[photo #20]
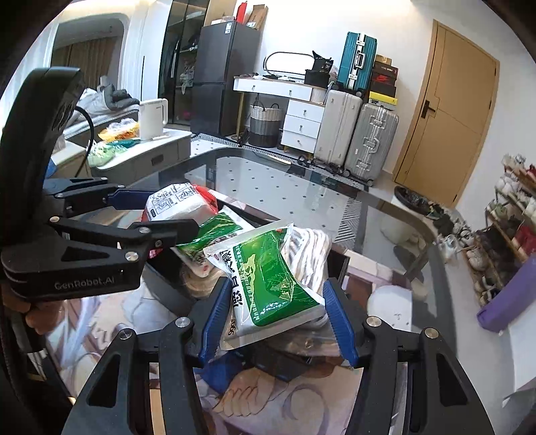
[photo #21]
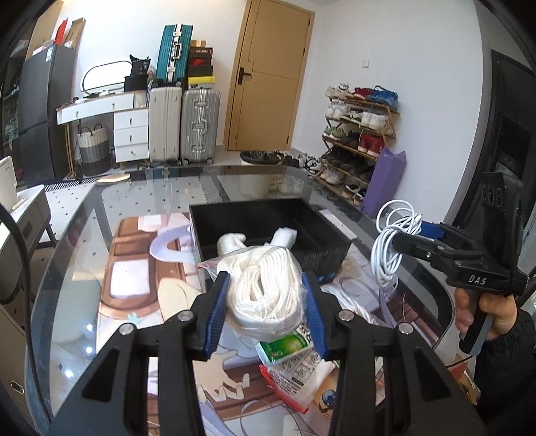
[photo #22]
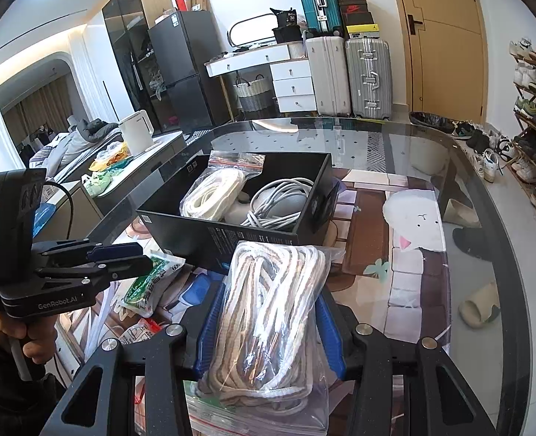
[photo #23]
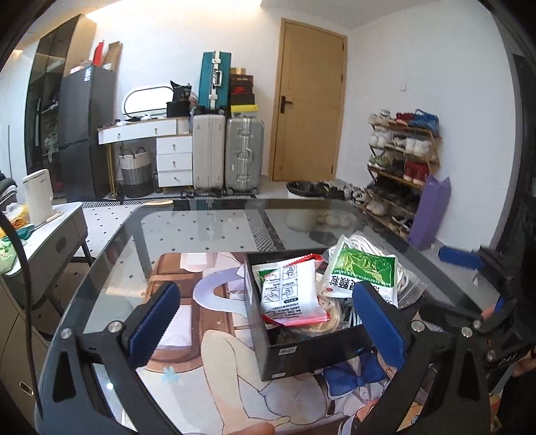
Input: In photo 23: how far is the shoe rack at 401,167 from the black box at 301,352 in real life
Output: 70.2 inches.
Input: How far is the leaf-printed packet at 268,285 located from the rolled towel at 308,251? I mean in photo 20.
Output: 2.3 inches.
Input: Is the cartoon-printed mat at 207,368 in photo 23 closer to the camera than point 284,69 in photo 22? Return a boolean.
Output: True
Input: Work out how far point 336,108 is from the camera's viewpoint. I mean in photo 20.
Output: 63.3 inches.
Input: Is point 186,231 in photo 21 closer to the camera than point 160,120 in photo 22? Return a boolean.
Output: True
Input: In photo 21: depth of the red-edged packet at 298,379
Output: 5.4 inches.
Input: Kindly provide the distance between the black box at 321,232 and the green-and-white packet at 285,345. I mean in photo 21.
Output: 6.7 inches.
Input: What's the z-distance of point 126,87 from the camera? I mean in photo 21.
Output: 53.0 inches.
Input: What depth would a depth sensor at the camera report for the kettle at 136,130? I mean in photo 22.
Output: 41.2 inches.
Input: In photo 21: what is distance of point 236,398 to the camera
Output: 5.1 inches.
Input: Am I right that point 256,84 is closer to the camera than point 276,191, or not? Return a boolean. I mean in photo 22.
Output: False
